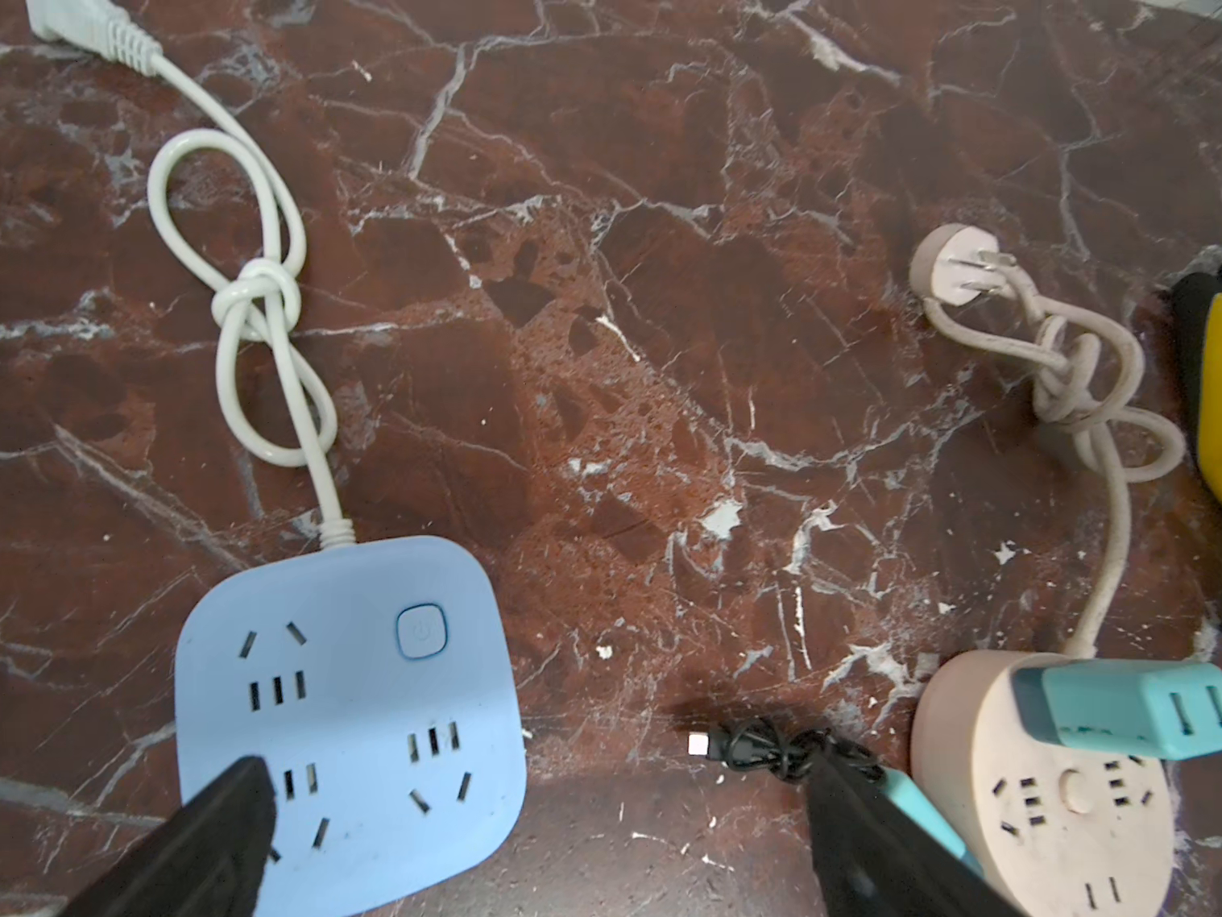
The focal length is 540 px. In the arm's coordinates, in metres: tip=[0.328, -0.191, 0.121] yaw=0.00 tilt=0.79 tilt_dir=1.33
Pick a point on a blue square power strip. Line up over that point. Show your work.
Blue square power strip: at (349, 670)
Where the gripper would land: (476, 729)
Offset right in the image ≈ -0.040 m
Offset up in the image ≈ 0.017 m
Image right, in the arm's axes = (cos(yaw), sin(yaw)) = (cos(0.00), sin(0.00)) = (1.000, 0.000)
Image up, in the arm's axes = (-sin(yaw), cos(yaw)) = (0.000, 1.000)
Move = offset right · image right + offset up · image up = -0.040 · (1.000, 0.000) + 0.017 · (0.000, 1.000) = (-0.040, 0.017) m
New position = tip + move = (0.328, -0.191) + (-0.040, 0.017) = (0.288, -0.174) m
Distance to move = √((-0.040)² + 0.017²) = 0.043 m
Lined up already (within 0.02 m)? 0.043 ≥ 0.02, so no
